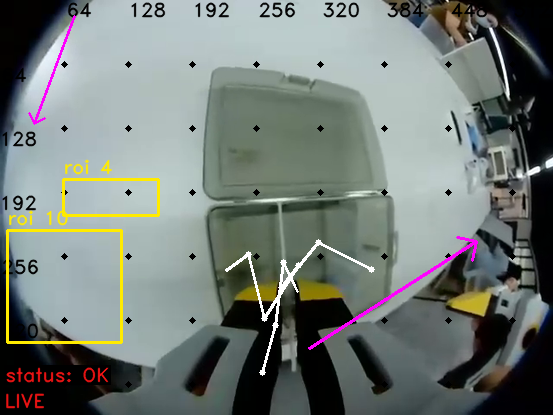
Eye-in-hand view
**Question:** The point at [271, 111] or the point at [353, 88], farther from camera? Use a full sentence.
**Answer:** Between the point at [271, 111] and the point at [353, 88], the greater distance from the camera belongs to the point at [353, 88].

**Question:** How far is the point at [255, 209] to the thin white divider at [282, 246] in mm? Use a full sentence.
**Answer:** Measured point to point, the point at [255, 209] and the thin white divider at [282, 246] are 42 millimetres apart.

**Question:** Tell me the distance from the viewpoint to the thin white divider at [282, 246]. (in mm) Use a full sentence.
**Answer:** The z-distance from the camera to the thin white divider at [282, 246] is 165 millimetres.

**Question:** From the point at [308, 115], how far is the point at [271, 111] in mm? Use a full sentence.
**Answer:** distance from the point at [308, 115] to the point at [271, 111] is roughly 38 millimetres

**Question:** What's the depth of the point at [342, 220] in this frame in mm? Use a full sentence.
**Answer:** From the viewpoint of this photo, the point at [342, 220] is 190 millimetres away.

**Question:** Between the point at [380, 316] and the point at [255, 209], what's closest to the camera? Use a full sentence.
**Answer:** In the comparison between the point at [380, 316] and the point at [255, 209], the closer to the camera is the point at [255, 209].

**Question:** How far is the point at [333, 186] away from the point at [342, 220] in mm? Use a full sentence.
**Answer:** The real-world distance between the point at [333, 186] and the point at [342, 220] is approximately 45 millimetres.

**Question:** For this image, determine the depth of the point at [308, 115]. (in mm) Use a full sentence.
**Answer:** From the viewpoint of this photo, the point at [308, 115] is 163 millimetres away.

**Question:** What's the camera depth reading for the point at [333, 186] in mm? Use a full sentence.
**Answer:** The distance from the camera to the point at [333, 186] comes out to 165 millimetres.

